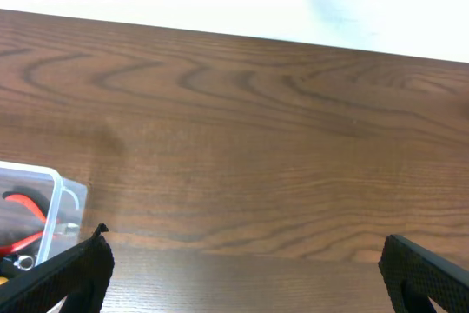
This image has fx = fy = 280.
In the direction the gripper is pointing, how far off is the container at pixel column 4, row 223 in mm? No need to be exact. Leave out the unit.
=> 240
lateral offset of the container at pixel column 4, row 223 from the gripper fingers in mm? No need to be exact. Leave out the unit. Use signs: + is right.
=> -335
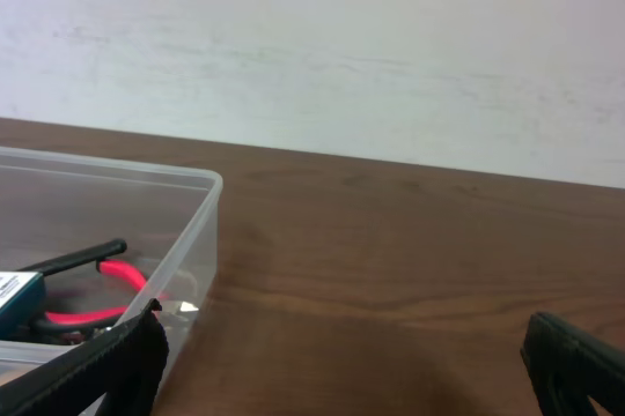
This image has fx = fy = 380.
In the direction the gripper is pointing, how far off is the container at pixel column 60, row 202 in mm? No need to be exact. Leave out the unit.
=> 230
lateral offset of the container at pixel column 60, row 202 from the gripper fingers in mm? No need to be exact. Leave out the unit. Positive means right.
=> -252
